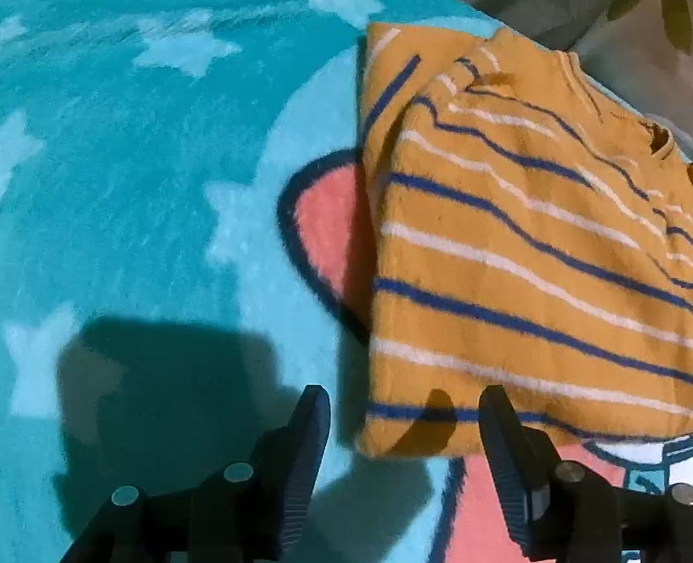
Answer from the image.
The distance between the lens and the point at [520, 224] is 6.2 inches.
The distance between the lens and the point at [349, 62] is 7.8 inches.
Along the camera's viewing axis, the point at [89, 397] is 5.0 inches out.
